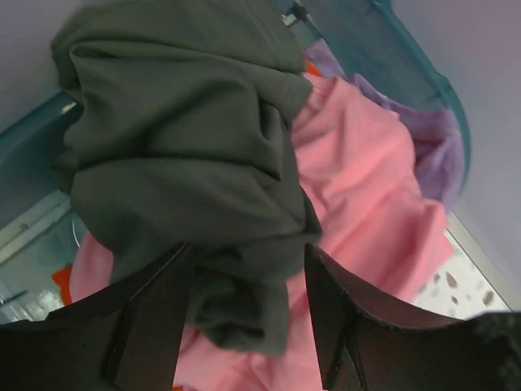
To line up with the cloth at (180, 155), the gripper must shift left.
Along the gripper's pointing direction, the cloth at (180, 155) lies ahead of the fingertips by 42 mm.
